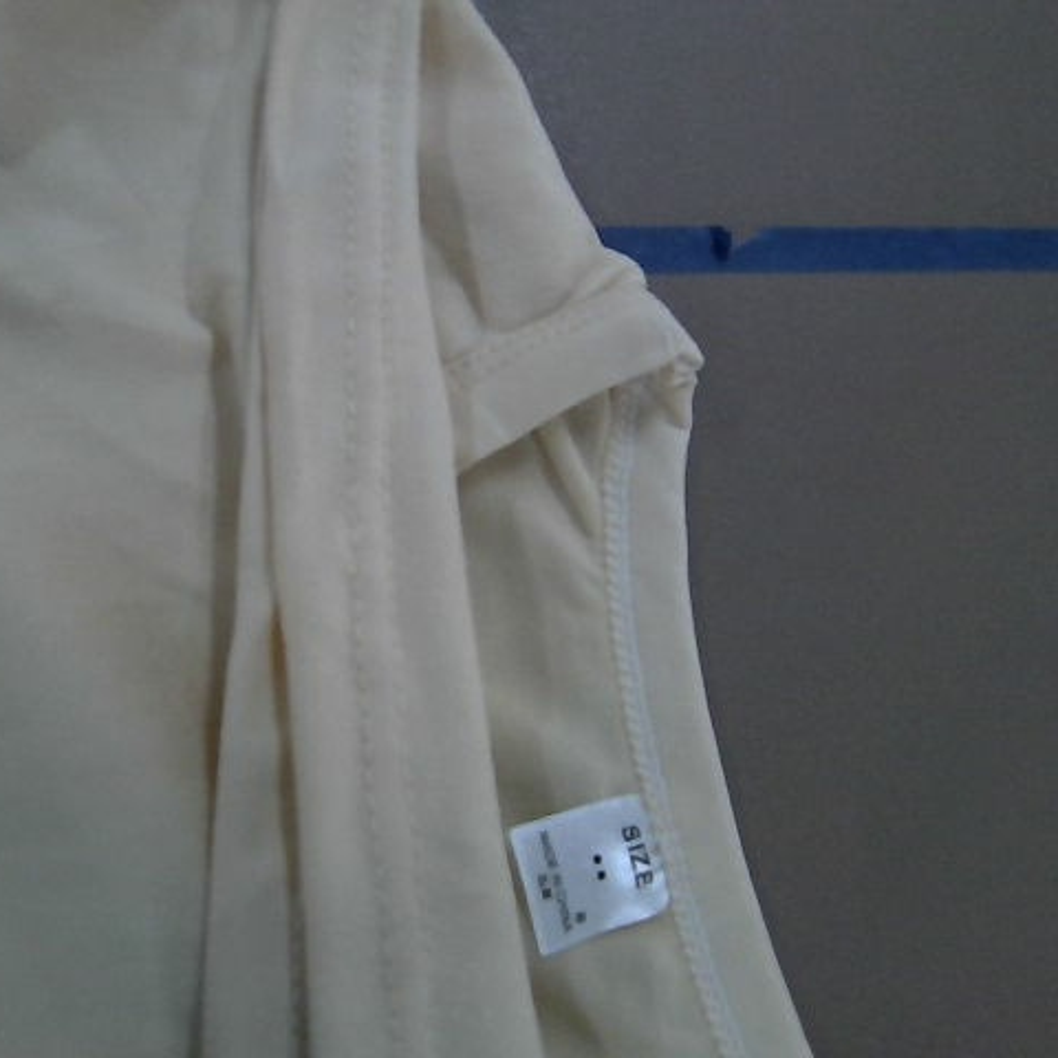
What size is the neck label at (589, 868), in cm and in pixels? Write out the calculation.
Physical span ≈ 2.1 cm
Edge pixels: (571, 809), (609, 933)
Apparent span = √((609 − 571)² + (933 − 809)²) = 130 px
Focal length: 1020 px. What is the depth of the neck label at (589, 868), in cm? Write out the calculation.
Distance from the camera = focal length × physical span / apparent span = 1020 × 2.1 / 130 = 16.5 cm
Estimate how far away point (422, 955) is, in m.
0.154
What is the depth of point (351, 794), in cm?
15.9
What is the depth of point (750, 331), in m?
0.203
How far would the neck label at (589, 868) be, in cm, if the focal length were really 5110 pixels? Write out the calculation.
Distance from the camera = focal length × physical span / apparent span = 5110 × 2.1 / 130 = 82.5 cm
